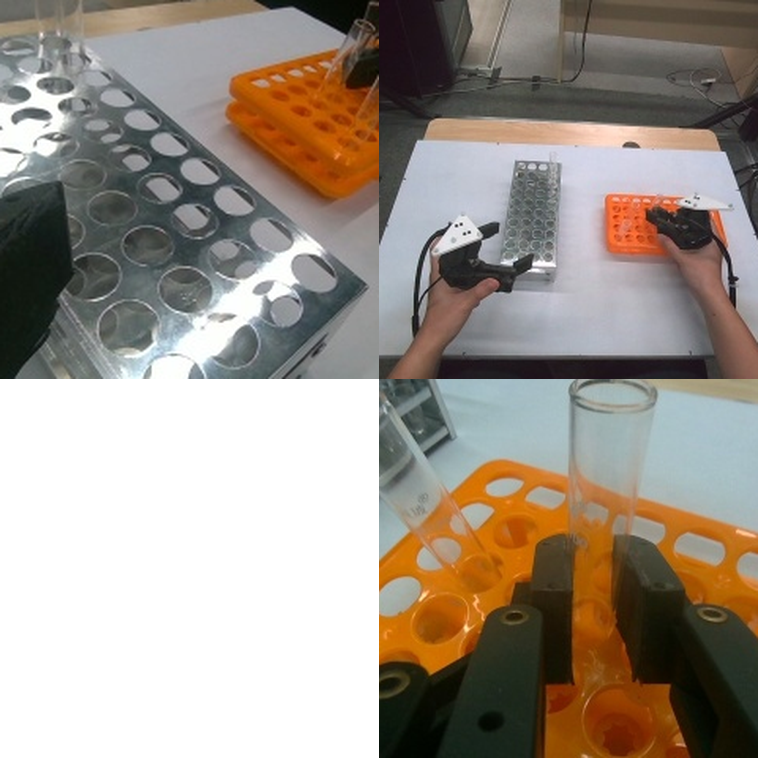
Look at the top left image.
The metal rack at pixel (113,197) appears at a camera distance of 17.8 cm.
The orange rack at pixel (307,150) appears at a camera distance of 29.1 cm.
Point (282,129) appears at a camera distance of 30.2 cm.
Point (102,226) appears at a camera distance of 16.5 cm.
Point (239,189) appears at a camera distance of 19.5 cm.
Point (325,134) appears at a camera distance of 28.7 cm.
